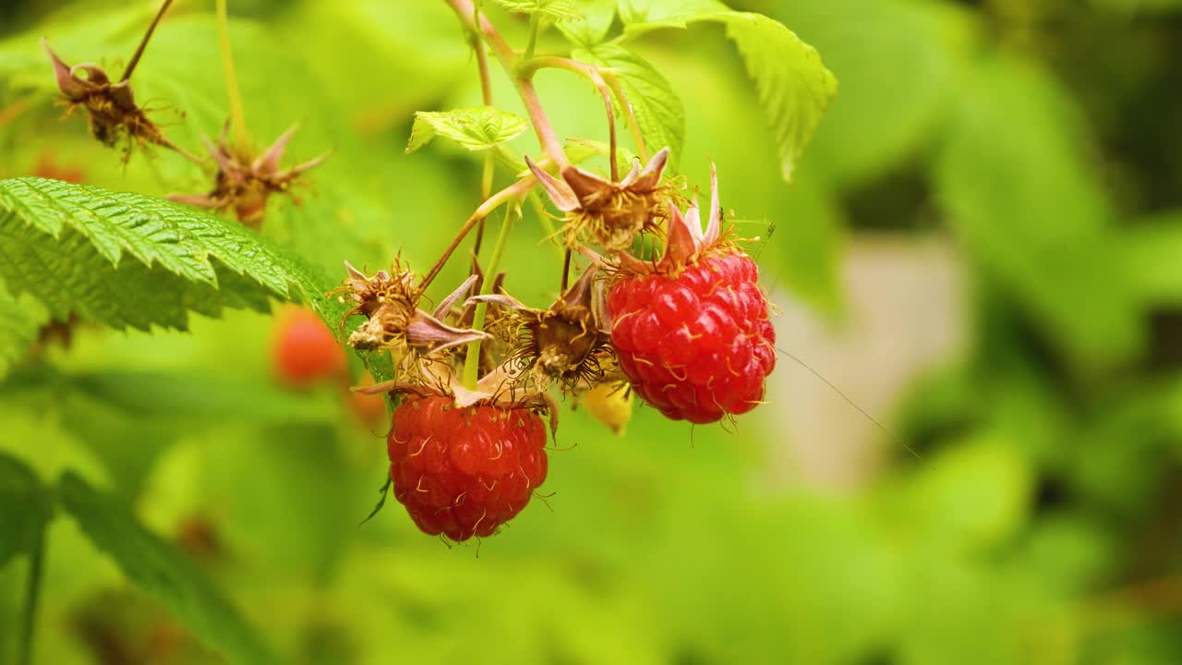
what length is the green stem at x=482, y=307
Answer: 1.9 centimeters.
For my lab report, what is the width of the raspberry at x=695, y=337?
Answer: 1.6 centimeters.
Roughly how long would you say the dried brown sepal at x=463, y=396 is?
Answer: 2.0 centimeters.
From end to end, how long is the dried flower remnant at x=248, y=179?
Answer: 1.8 centimeters.
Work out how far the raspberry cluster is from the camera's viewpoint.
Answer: 15.7 centimeters.
